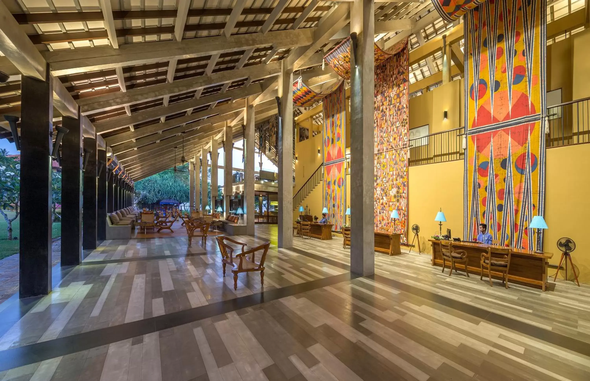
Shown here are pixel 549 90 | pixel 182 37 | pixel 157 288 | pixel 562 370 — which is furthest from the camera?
pixel 549 90

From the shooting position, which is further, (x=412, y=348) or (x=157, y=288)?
(x=157, y=288)

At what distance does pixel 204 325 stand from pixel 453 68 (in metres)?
15.4

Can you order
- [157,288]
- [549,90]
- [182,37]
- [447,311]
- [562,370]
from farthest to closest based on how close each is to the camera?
[549,90]
[182,37]
[157,288]
[447,311]
[562,370]

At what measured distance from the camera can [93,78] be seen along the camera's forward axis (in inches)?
203

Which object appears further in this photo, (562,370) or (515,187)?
(515,187)

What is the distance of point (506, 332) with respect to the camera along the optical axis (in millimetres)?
2820

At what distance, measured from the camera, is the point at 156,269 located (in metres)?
5.28

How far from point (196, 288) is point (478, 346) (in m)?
3.87

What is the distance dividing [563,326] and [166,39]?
7713 mm

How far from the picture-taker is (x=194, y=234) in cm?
1080

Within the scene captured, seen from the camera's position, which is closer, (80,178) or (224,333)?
(224,333)

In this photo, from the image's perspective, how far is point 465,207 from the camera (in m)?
6.62

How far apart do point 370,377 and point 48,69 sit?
597cm

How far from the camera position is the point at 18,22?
314 cm

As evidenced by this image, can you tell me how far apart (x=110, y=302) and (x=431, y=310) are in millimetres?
4525

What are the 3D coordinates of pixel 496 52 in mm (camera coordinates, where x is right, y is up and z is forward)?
(5041, 3457, 6129)

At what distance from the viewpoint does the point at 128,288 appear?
13.4 feet

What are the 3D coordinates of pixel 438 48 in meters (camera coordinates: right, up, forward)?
(5.88, 5.78, 10.01)

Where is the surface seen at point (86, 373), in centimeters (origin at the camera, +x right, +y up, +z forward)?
(-172, -151, 202)

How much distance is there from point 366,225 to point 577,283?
13.1 ft

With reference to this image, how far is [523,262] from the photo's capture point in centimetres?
464

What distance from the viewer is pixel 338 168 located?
11.0 m
